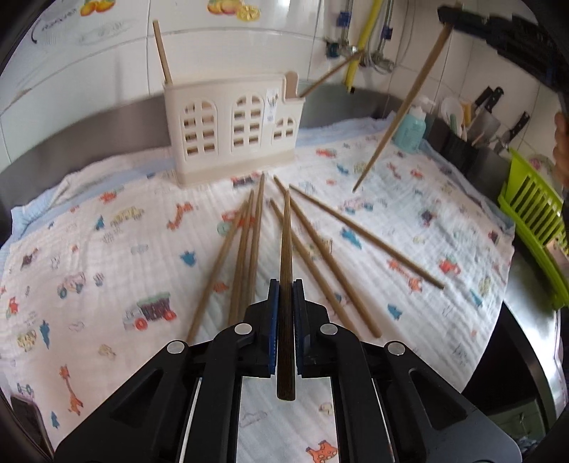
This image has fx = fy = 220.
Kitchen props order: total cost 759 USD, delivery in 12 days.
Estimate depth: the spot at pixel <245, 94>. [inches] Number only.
8.7
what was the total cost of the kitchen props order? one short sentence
The total cost was 759 USD.
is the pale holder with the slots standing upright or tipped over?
It's standing upright.
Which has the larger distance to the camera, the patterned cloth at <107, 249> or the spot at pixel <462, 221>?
spot at pixel <462, 221>
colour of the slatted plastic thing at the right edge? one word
Green
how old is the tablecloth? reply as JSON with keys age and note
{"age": null, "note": "can't tell the tablecloth's age from a photo"}
